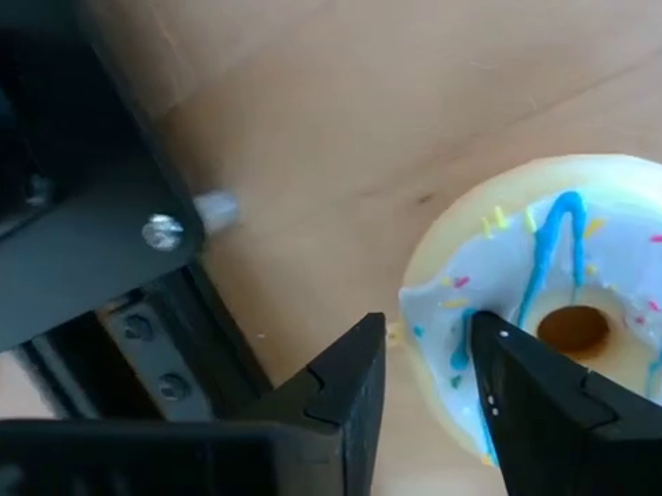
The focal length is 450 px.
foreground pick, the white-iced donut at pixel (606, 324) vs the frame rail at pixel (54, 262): the white-iced donut
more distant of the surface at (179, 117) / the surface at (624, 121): the surface at (179, 117)
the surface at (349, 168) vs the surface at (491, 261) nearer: the surface at (491, 261)
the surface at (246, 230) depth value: 0.14 m
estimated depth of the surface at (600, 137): 0.10 m
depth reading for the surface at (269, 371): 0.15 m
